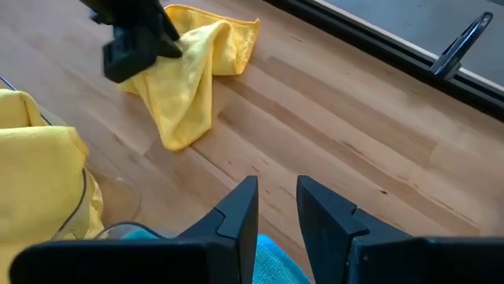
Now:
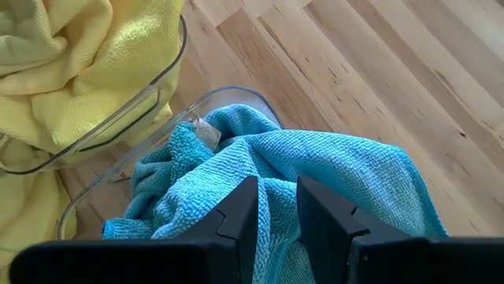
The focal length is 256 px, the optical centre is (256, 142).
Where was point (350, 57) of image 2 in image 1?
[267, 150]
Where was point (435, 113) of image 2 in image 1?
[354, 179]
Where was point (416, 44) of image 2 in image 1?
[318, 123]
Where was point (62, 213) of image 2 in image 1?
out of view
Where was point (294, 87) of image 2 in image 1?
[224, 191]
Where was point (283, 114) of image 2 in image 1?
hidden
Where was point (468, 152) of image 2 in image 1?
[394, 207]
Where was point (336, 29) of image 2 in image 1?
[248, 129]
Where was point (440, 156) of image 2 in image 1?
hidden
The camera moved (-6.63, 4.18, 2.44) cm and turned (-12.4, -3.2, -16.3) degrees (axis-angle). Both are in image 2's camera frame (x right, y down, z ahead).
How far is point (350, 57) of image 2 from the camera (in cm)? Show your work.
In image 1: (267, 150)
Lens distortion: small
Corrected for the turn = (267, 150) rotated by (12.4, 3.2, 16.3) degrees = (287, 100)
Disparity in x = 287 - 350 = -63 px
Pixels from centre = 287 - 256 = 31 px
Depth = (focal length * move right - pixels from centre * move ahead) / disparity = (256 * (-6.63) - 31 * 2.44) / (-63) = (-1697.28 - 75.64) / (-63) = -1772.92 / (-63) = 28.1 cm
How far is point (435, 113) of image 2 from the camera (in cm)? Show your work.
In image 1: (354, 179)
Lens distortion: small
Corrected for the turn = (354, 179) rotated by (12.4, 3.2, 16.3) degrees = (362, 152)
Disparity in x = 362 - 435 = -73 px
Pixels from centre = 362 - 256 = 106 px
Depth = (focal length * move right - pixels from centre * move ahead) / disparity = (256 * (-6.63) - 106 * 2.44) / (-73) = (-1697.28 - 258.64) / (-73) = -1955.92 / (-73) = 26.8 cm
